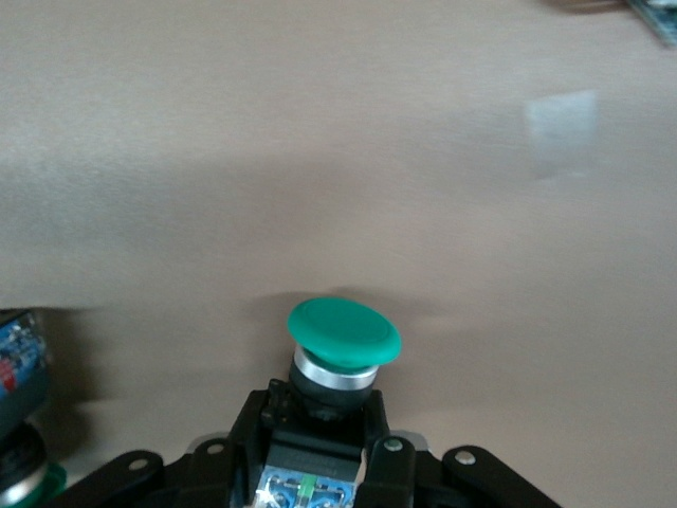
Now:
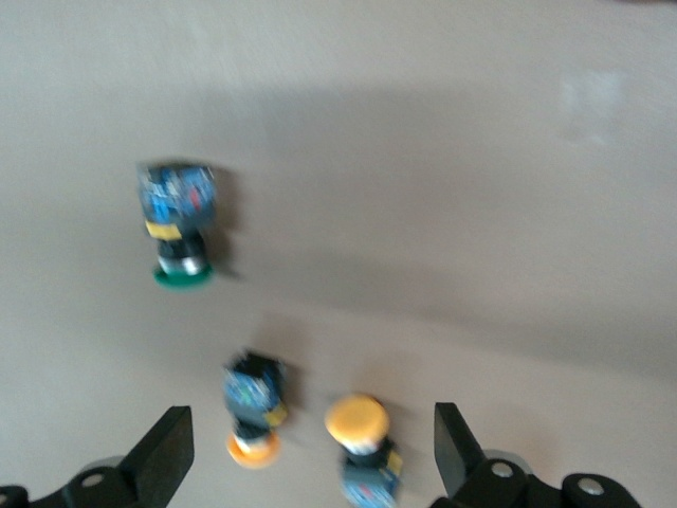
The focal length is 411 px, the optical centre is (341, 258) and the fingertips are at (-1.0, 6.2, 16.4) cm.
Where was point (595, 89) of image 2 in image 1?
[559, 114]
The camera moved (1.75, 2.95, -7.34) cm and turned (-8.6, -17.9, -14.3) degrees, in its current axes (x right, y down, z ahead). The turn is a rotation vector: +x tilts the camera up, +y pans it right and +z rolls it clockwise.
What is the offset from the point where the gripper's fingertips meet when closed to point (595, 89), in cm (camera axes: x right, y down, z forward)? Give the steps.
Match in image 1: (559, 114)
Lens distortion: small
Without the rotation = (559, 114) rotated by (8.6, 17.9, 14.3) degrees = (843, 87)
Shift in x = 843 - 595 = 248 px
Pixels from centre = 843 - 341 = 502 px
Depth = (focal length * move right - pixels from centre * move ahead) / shift = (411 * 1.75 - 502 * (-7.34)) / 248 = (719.25 - (-3684.68)) / 248 = 4403.93 / 248 = 17.8 cm
Right of the camera = (x - centre x) * depth / focal length = (595 - 341) * 17.8 / 411 = 11.0 cm
Down from the camera = (y - centre y) * depth / focal length = (89 - 258) * 17.8 / 411 = -7.3 cm
Offset = (right, down, depth) - fingertips = (11.0, -7.3, 17.8) - (-1.0, 6.2, 16.4) = (12.0, -13.5, 1.4) cm
Between the fingers? no
